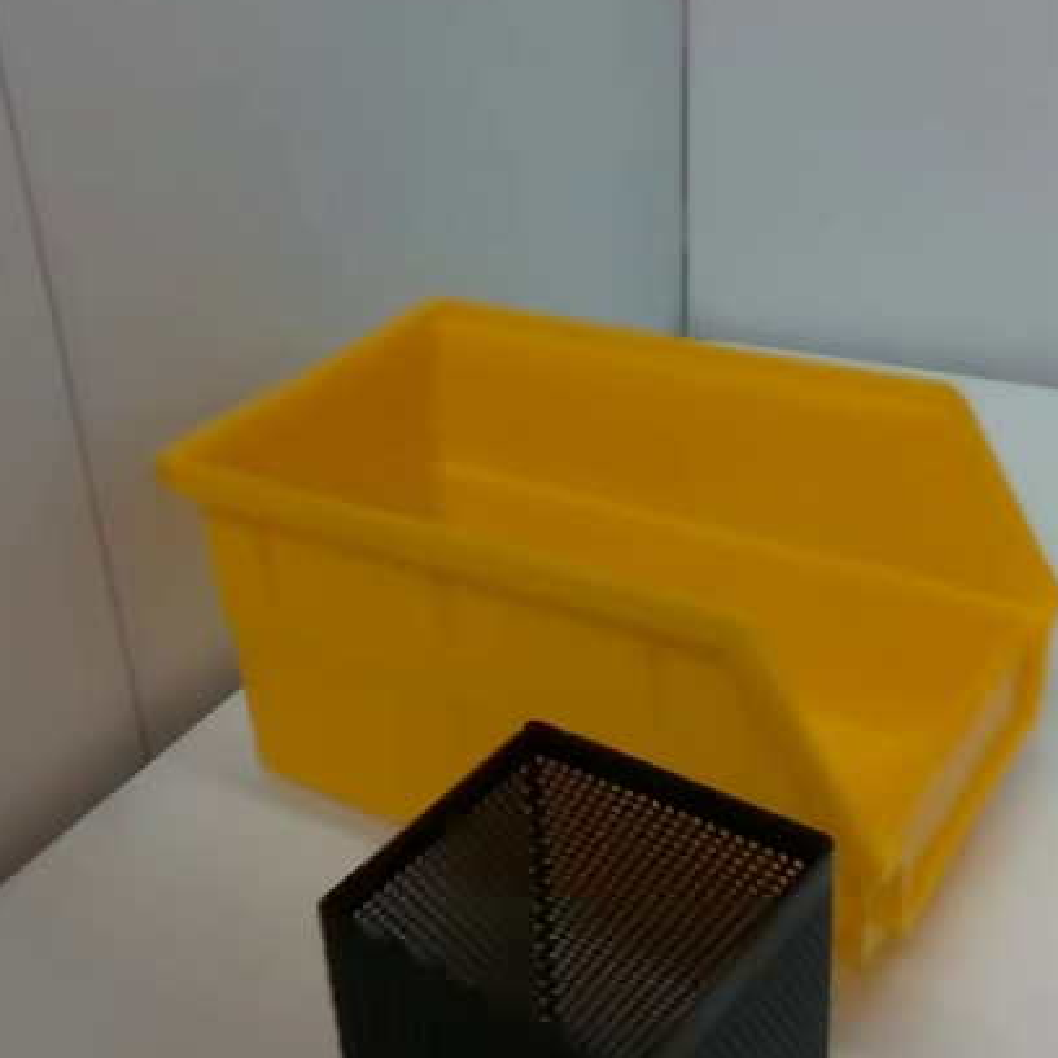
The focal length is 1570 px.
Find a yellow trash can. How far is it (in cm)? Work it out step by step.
Position in the image: (748, 569)
Opposite edges: (167, 451), (1034, 710)
Span in pixels = √((1034 − 167)² + (710 − 451)²) = 905 px
Actual span ≈ 25.8 cm
Depth = focal length × actual span ÷ span in pixels = 1570 × 25.8 ÷ 905 = 44.8 cm
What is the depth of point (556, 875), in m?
0.35
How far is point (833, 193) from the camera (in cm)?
74.0
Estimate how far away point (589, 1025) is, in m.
0.36
